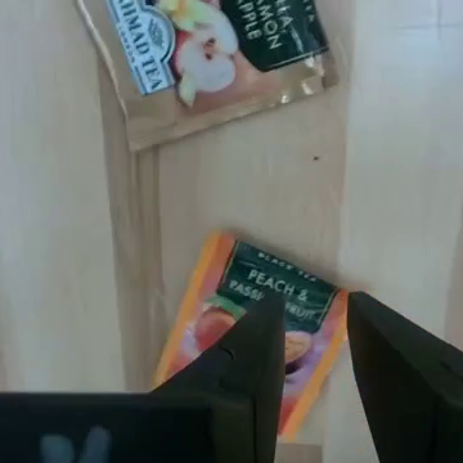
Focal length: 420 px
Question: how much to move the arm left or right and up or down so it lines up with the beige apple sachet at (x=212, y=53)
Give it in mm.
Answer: left by 32mm, up by 63mm

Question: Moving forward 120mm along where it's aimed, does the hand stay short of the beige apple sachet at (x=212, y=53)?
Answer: nope

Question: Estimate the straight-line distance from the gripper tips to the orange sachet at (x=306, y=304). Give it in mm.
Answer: 53mm

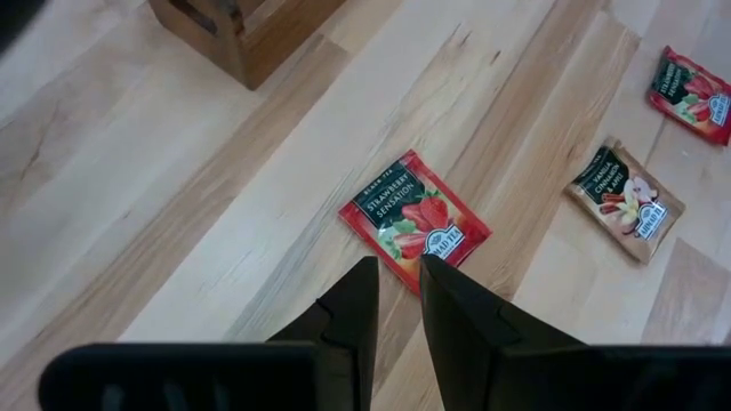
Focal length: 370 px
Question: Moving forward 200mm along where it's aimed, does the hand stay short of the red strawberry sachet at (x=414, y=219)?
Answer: nope

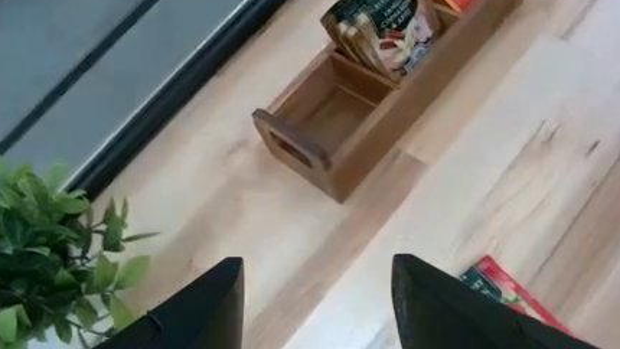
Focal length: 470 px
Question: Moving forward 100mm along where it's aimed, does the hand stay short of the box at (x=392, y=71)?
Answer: yep

